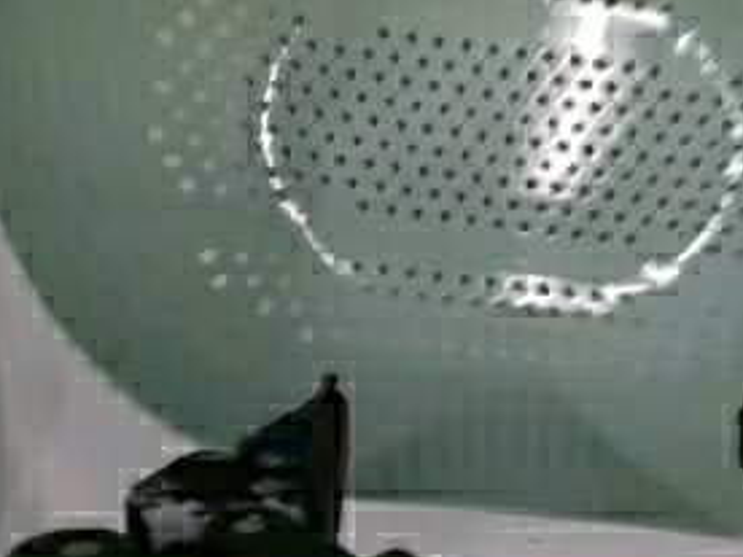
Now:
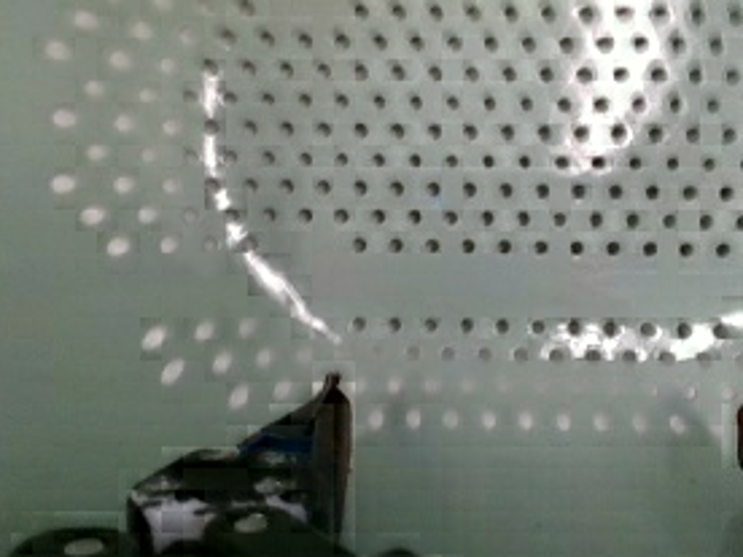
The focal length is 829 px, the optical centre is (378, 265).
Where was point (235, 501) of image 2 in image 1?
on the gripper
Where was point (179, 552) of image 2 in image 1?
on the gripper
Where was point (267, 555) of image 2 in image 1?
on the gripper
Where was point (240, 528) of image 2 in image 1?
on the gripper
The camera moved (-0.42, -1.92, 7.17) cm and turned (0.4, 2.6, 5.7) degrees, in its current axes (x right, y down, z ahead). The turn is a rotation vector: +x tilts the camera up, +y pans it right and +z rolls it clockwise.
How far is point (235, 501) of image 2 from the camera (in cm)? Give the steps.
Match in image 1: it moves with the camera, so can't triangulate
Estimated depth ≈ 10.7 cm
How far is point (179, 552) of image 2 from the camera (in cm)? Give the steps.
Match in image 1: it moves with the camera, so can't triangulate
Estimated depth ≈ 10.4 cm
